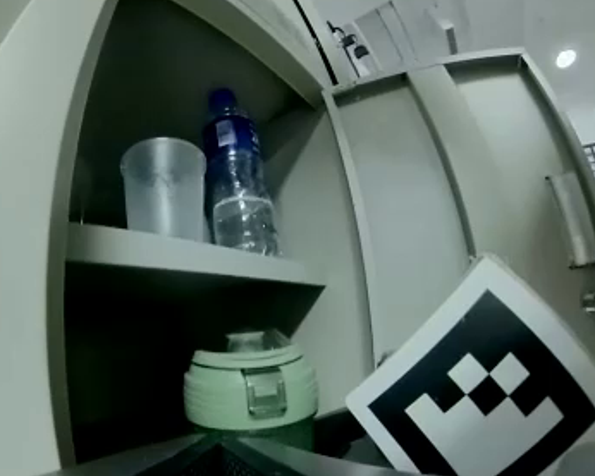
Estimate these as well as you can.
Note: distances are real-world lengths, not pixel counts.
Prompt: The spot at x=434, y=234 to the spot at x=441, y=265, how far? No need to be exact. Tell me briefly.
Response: Somewhere around 3 cm.

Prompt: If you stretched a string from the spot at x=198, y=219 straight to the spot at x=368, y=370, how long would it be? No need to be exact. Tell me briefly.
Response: Close to 21 cm.

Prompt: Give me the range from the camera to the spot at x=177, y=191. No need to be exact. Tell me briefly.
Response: Maybe 17 cm.

